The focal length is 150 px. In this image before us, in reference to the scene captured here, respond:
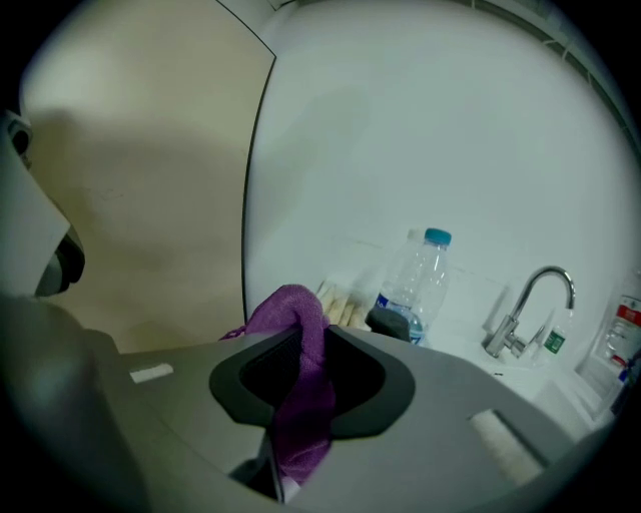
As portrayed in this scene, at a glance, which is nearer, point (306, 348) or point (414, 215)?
point (306, 348)

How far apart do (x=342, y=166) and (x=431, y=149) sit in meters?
0.240

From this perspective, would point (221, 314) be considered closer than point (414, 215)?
No

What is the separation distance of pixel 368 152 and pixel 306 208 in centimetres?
22.6

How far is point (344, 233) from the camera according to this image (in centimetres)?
39.1

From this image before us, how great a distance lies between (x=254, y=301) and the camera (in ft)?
1.703

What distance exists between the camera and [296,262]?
446 millimetres

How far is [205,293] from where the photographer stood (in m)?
0.385

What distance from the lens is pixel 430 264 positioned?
0.516ft

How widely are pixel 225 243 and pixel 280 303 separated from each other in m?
0.434

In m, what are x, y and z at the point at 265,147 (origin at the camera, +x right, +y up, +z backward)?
(-0.192, 0.370, -0.452)

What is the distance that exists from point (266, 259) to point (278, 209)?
16.4cm

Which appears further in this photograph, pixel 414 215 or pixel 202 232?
pixel 202 232

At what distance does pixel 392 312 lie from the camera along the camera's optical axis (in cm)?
11.6

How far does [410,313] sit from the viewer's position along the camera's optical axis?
0.570ft

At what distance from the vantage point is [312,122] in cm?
38.7

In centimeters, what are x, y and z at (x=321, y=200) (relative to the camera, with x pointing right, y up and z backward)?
(0.1, 14.4, -40.4)

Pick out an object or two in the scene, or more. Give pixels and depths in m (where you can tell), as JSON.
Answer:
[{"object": "chrome faucet", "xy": [504, 333]}, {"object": "cloth", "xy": [313, 343], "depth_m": 0.098}, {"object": "red label", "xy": [629, 315]}, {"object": "blue cap", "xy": [438, 236], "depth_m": 0.146}]
